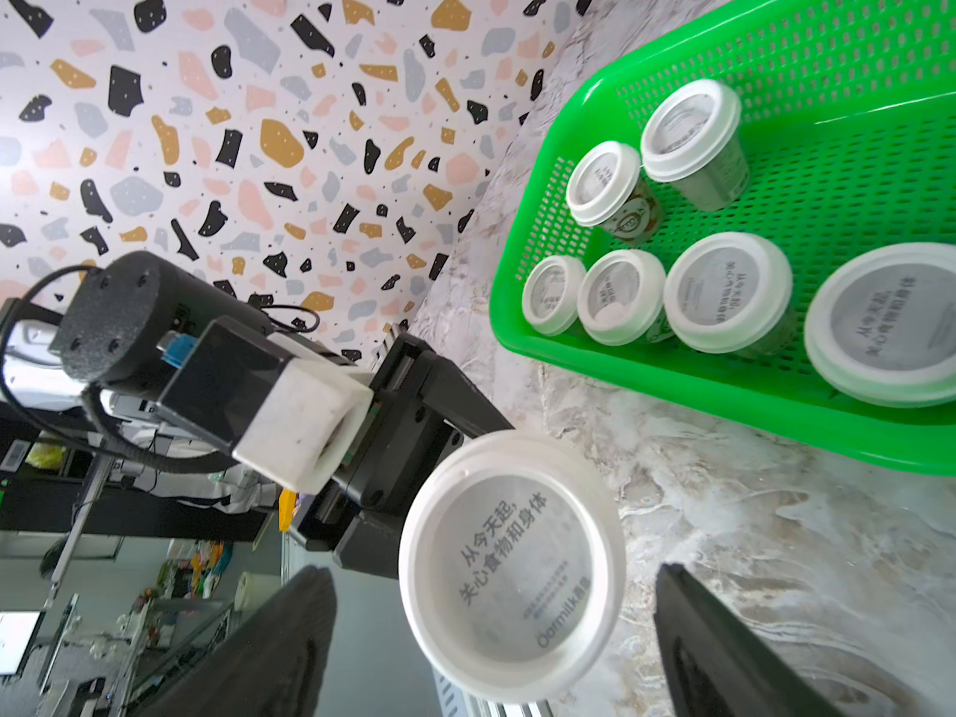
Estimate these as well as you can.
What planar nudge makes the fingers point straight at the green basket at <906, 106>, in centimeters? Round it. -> 27cm to the right and 11cm up.
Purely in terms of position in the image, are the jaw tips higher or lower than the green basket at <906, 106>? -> Lower.
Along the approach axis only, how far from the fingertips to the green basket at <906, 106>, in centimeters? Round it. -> 25cm.
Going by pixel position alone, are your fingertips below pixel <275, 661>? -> No.
